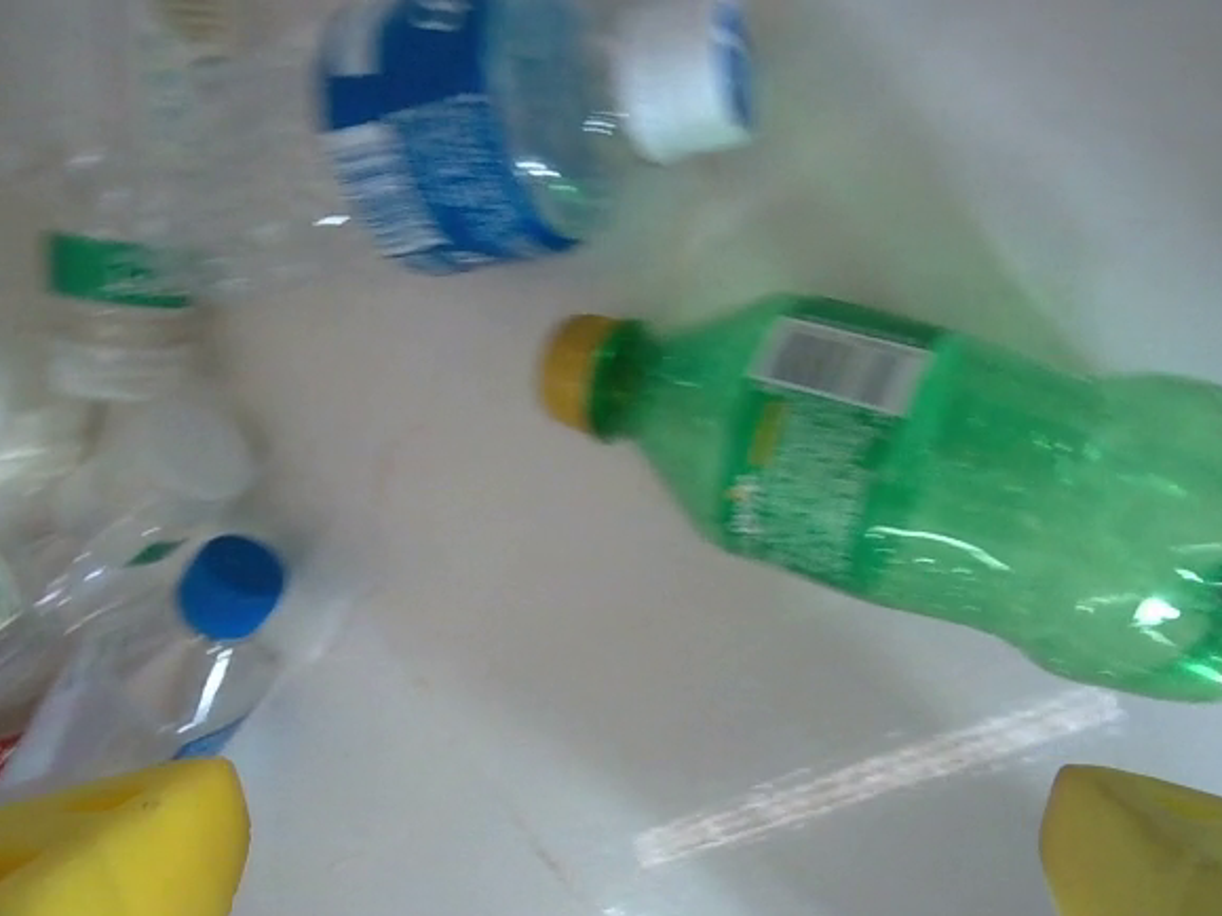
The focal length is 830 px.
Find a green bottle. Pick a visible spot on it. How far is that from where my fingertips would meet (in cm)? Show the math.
Where the fingertips would meet: at (645, 803), depth ≈ 9.4 cm
Green bottle: at (955, 507), depth ≈ 15.1 cm
Ahead = object depth − fingertip depth = 15.1 − 9.4 = 5.7 cm
Right of the fingertips ≈ 5.7 cm
Down from the fingertips ≈ -3.3 cm
Total distance = √(ahead² + right² + down²) = √(5.7² + 5.7² + (-3.3)²) = 8.7 cm
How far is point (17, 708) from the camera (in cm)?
31.1
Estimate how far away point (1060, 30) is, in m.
0.178
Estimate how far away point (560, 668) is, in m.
0.262
